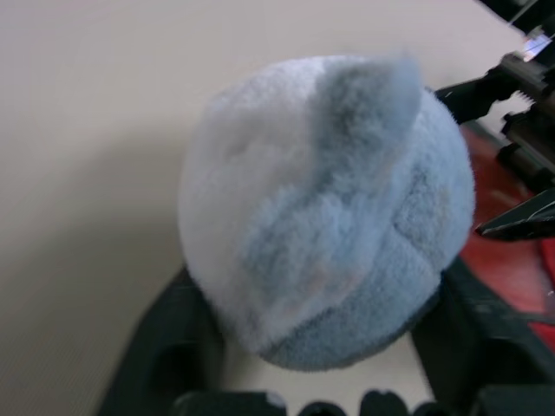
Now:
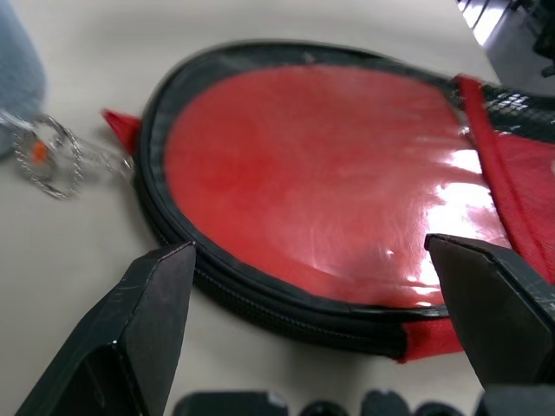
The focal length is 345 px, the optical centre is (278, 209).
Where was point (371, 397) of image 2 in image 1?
on the gripper
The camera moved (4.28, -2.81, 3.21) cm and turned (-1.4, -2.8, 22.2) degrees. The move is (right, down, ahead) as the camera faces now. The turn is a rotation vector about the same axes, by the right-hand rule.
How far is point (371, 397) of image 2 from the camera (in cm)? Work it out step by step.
Match in image 1: it moves with the camera, so can't triangulate
Estimated depth ≈ 5.2 cm
